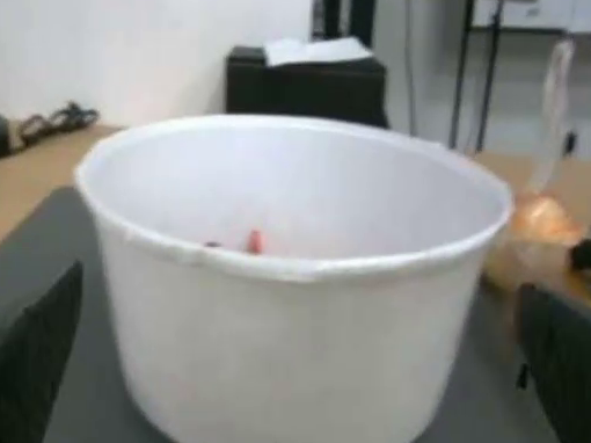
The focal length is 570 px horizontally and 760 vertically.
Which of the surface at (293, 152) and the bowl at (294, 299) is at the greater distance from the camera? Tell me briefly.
Looks like the surface at (293, 152).
